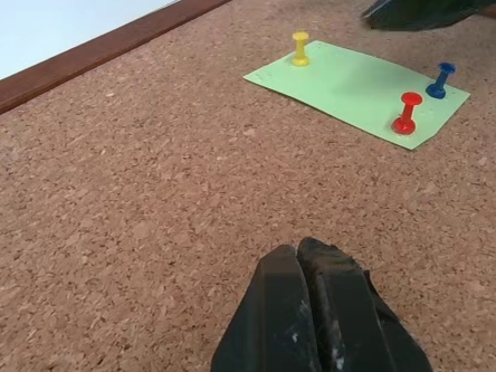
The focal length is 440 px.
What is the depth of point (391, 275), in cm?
11.1
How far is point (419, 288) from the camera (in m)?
0.108
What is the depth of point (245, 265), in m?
0.112
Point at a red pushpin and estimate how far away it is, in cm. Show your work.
Pixel: (403, 125)
Endpoints: (401, 133), (415, 92)
Apparent size = √((415 - 401)² + (133 - 92)²) = 43 px
Physical size ≈ 1.4 cm
Distance = focal length × physical size / apparent size = 440 × 1.4 / 43 = 14.3 cm
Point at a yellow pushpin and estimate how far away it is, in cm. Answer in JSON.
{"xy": [302, 60], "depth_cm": 18.7}
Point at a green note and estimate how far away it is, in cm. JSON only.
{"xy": [359, 88], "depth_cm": 17.4}
